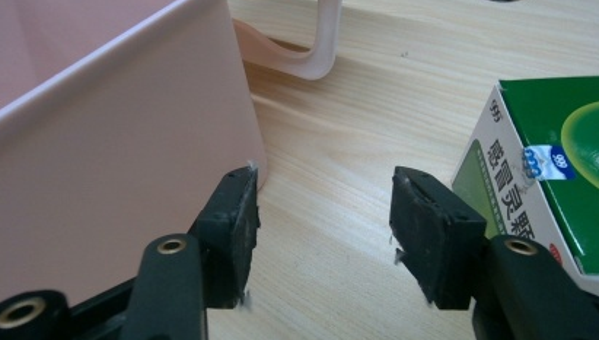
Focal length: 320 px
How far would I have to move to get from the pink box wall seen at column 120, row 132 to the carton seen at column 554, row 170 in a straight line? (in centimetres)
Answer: Approximately 13.9 centimetres.
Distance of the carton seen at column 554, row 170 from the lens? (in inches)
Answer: Approximately 4.3 inches.
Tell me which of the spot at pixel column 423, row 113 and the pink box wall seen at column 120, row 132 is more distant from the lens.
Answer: The spot at pixel column 423, row 113.
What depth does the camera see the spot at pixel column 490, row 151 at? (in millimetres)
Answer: Approximately 143 millimetres.
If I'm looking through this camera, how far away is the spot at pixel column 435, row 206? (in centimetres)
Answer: Approximately 7.7 centimetres.
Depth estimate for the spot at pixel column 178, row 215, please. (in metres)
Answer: Approximately 0.139 metres.
